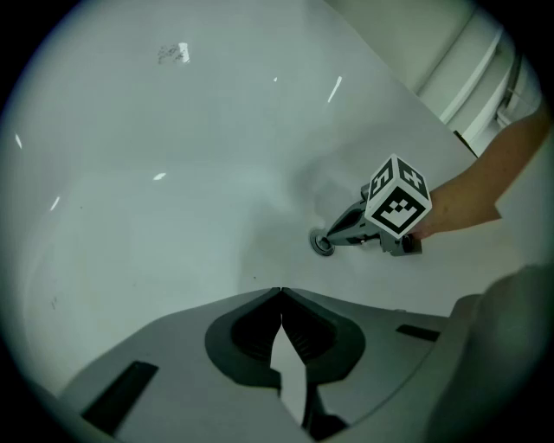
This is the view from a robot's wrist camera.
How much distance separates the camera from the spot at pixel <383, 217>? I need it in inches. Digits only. 5.3
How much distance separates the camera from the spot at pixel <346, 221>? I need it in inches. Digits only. 9.7
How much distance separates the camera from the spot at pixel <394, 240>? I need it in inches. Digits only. 6.1
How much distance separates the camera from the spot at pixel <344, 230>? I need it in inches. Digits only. 8.9
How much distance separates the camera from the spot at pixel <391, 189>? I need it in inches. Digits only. 4.6
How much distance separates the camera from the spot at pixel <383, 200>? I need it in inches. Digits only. 5.0
